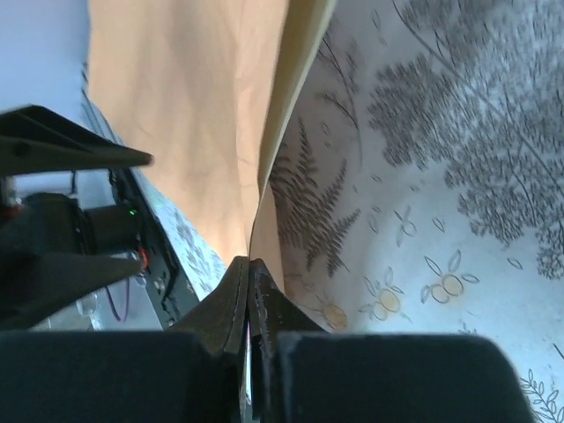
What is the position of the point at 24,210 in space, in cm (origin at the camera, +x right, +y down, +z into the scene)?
(-17.2, -0.1, 23.9)

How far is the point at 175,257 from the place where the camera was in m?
0.41

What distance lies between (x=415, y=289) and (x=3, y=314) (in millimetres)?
223

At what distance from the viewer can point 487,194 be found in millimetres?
157

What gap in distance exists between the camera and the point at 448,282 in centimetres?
17.6

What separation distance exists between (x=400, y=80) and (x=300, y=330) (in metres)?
0.14

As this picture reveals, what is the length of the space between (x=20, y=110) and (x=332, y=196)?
0.613 feet

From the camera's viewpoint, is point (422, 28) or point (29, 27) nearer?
point (422, 28)

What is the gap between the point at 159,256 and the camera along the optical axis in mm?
428

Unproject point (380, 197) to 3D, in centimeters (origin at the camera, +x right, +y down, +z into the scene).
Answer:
(4.9, -0.7, 19.6)

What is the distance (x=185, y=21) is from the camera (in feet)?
1.02

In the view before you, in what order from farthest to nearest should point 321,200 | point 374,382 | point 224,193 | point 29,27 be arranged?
point 29,27 → point 224,193 → point 321,200 → point 374,382

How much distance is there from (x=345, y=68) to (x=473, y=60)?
0.211 feet

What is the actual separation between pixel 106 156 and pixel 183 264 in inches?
7.94

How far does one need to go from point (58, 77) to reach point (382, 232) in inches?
23.80

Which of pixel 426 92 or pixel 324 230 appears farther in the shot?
pixel 324 230

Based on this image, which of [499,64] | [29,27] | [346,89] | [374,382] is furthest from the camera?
[29,27]

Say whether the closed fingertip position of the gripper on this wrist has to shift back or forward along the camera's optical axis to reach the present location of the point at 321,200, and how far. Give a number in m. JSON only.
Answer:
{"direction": "forward", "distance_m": 0.079}

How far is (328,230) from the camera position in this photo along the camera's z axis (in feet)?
0.75

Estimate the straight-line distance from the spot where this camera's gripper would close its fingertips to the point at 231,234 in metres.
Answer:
0.16

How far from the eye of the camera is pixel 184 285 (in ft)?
1.33

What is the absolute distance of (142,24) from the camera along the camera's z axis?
379 mm

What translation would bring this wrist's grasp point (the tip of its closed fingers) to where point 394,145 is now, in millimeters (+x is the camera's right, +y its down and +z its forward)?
(65, -51, 37)

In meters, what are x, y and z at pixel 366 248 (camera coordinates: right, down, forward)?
(0.044, 0.020, 0.208)

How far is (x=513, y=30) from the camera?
14.0 centimetres

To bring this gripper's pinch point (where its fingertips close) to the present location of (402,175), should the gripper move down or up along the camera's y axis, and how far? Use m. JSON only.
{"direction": "up", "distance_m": 0.037}

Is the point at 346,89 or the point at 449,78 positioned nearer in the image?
the point at 449,78
